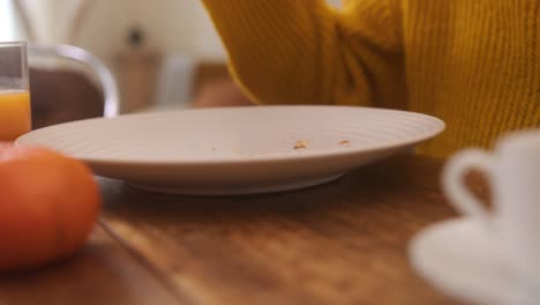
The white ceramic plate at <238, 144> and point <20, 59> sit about 154 mm from each other.
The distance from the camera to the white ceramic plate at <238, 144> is 653 mm.
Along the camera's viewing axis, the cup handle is 492 mm out.
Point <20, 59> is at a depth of 655 mm.
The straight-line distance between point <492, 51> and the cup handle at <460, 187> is 317 mm.
